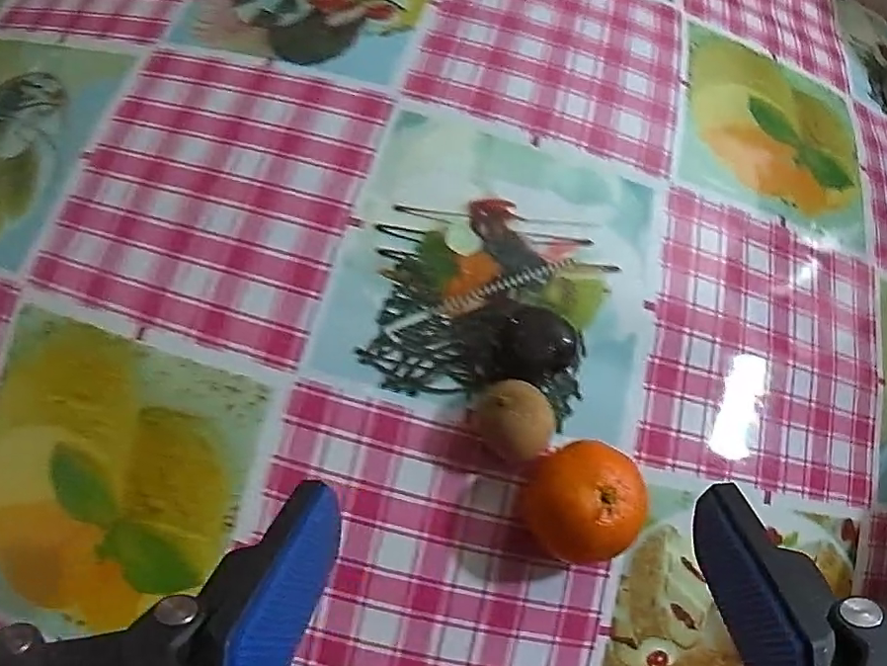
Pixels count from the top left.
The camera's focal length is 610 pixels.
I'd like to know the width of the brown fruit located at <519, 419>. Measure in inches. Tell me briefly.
The brown fruit located at <519, 419> measures 1.1 inches across.

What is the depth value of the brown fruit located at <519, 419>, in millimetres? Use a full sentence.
The camera is separated from the brown fruit located at <519, 419> by 190 millimetres.

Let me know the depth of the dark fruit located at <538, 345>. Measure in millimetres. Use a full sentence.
From the lens, the dark fruit located at <538, 345> is about 202 millimetres away.

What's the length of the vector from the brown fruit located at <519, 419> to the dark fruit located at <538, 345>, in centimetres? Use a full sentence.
The vector from the brown fruit located at <519, 419> to the dark fruit located at <538, 345> has a length of 2.7 centimetres.

